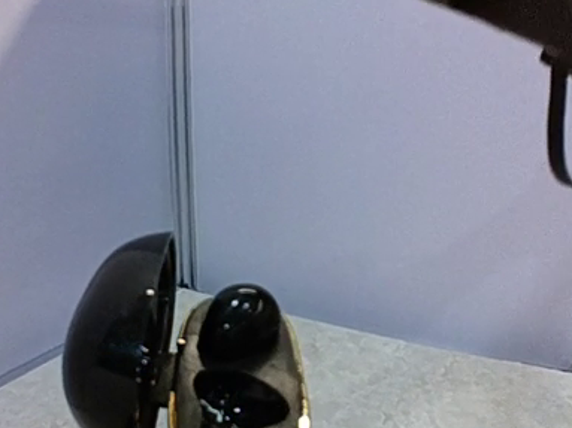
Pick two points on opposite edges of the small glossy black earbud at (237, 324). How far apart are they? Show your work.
Actual size ~ 1.4 cm
Endpoints: (202, 324), (280, 324)
Apparent size = 280 - 202 = 78 px
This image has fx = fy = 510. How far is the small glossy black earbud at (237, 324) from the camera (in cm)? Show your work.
Distance = focal length * actual size / apparent size = 510 * 1.4 / 78 = 9.2 cm
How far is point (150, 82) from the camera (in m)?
0.859
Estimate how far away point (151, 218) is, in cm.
91.4
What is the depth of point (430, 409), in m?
0.558
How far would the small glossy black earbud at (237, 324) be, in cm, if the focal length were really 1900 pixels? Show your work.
Distance = focal length * actual size / apparent size = 1900 * 1.4 / 78 = 34.1 cm
